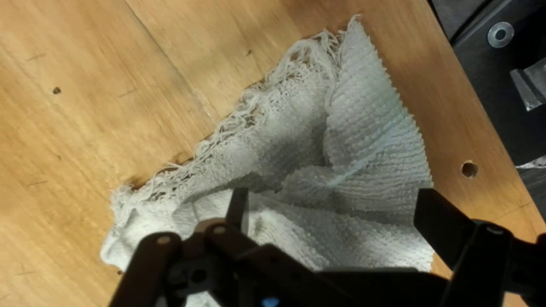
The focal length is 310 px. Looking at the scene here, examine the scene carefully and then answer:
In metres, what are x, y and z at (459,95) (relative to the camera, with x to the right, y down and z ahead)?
(0.106, -0.034, 0.180)

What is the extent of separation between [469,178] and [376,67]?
9.2 centimetres

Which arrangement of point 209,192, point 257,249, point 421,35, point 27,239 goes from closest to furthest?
point 257,249 → point 421,35 → point 209,192 → point 27,239

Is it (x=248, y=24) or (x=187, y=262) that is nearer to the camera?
(x=187, y=262)

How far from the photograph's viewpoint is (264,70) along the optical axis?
0.613 ft

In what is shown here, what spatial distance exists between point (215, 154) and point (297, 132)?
0.06 meters

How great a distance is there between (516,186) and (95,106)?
27.2cm

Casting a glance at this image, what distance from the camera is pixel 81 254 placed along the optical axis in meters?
0.24

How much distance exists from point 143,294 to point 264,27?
0.492ft

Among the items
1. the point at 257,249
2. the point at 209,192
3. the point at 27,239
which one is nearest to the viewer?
the point at 257,249

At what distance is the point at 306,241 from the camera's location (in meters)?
0.18

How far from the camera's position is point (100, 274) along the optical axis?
0.25 meters

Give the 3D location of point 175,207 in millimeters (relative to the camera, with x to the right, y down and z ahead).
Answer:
(-69, 36, 221)

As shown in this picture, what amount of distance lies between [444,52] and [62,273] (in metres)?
0.32

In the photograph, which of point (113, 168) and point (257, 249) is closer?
point (257, 249)

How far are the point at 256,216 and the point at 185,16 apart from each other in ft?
0.41

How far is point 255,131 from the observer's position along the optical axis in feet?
0.65

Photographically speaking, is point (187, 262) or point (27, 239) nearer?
point (187, 262)

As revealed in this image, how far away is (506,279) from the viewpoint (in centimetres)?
8.6

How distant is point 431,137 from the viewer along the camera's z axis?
18.9 centimetres

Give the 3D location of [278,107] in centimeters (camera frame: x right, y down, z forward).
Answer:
(0.3, -3.0, 19.2)

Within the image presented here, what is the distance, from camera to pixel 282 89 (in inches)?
7.40

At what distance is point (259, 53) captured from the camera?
185 millimetres
